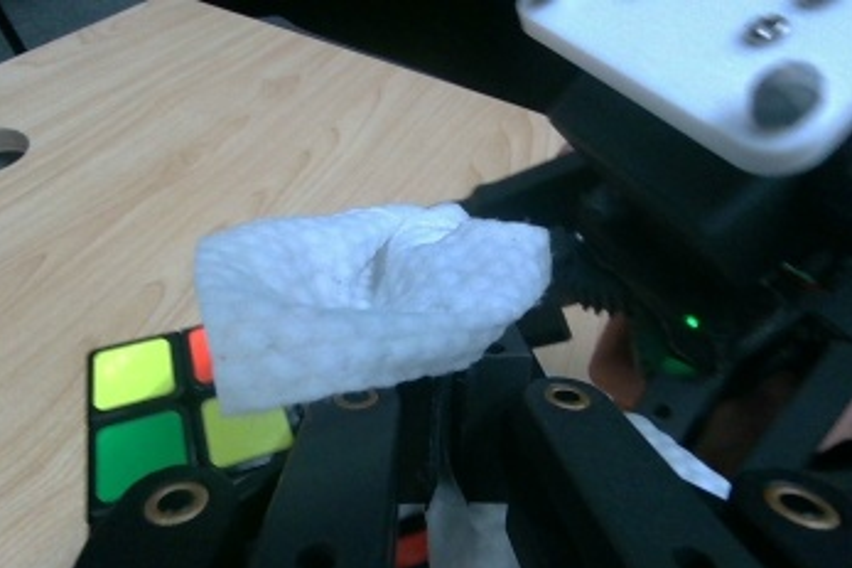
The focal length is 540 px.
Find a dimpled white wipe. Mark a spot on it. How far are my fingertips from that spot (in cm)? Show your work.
Where the fingertips would meet: at (426, 331), depth ≈ 11.4 cm
Dimpled white wipe: at (364, 288), depth ≈ 9.4 cm
Ahead = object depth − fingertip depth = 9.4 − 11.4 = -2.0 cm
Right of the fingertips ≈ -1.2 cm
Down from the fingertips ≈ -0.9 cm
Total distance = √(ahead² + right² + down²) = √((-2.0)² + (-1.2)² + (-0.9)²) = 2.5 cm
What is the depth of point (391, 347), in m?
0.077
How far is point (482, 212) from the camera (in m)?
0.144
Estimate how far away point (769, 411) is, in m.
0.103
